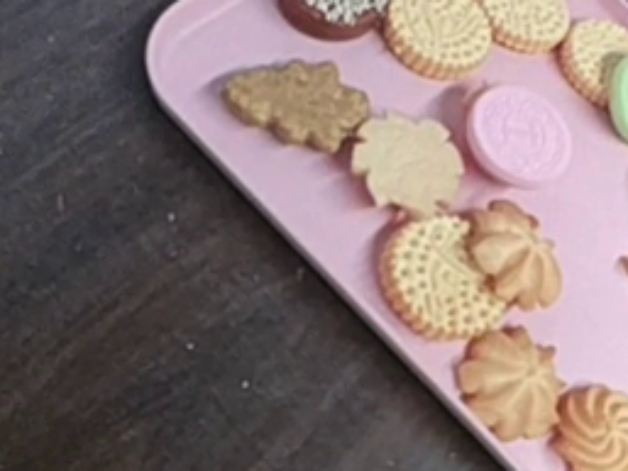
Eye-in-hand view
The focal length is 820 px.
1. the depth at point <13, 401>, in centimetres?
25.0 cm.
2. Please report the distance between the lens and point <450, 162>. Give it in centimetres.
30.9 cm.
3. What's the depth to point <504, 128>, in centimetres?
31.4 cm.
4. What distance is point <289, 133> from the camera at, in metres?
0.299 m.
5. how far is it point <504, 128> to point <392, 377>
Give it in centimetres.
10.7 cm.
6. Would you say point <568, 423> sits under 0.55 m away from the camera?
Yep.
